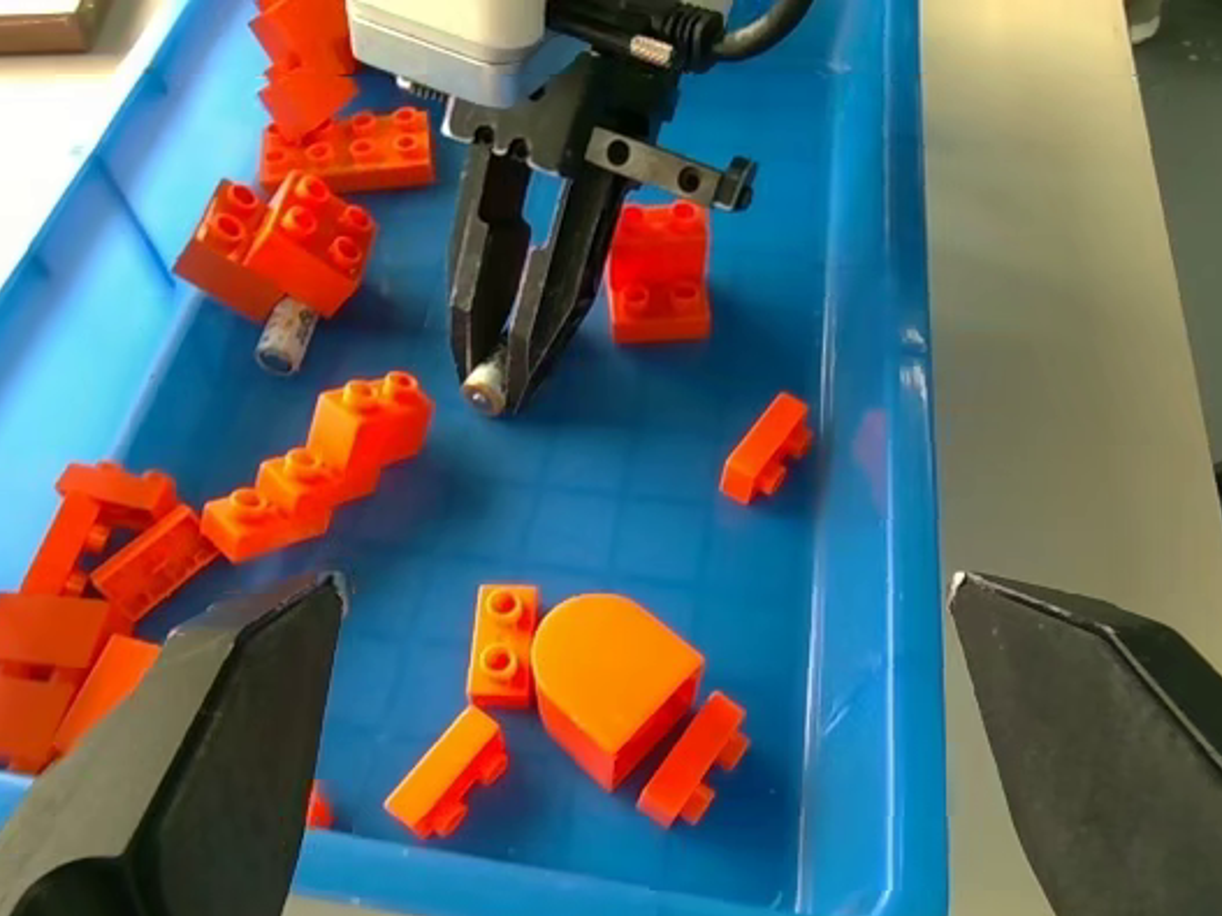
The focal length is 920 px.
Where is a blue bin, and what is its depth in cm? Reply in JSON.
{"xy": [810, 880], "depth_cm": 19.5}
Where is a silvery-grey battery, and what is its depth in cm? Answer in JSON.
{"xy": [288, 325], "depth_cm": 26.7}
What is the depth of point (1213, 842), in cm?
6.1
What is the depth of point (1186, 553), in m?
0.244
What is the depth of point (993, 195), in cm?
31.3
